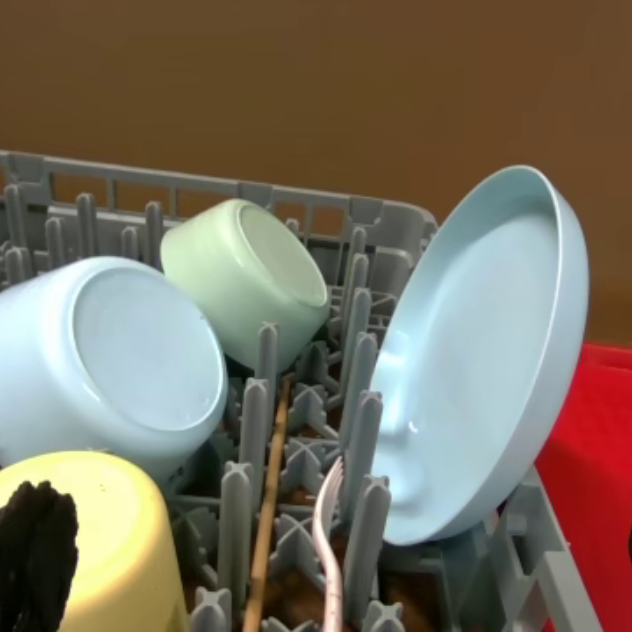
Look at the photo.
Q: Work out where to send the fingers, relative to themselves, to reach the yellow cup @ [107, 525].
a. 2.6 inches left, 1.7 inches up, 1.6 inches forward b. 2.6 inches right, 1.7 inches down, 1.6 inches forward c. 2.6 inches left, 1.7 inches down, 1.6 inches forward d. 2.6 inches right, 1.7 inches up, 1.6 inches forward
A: c.
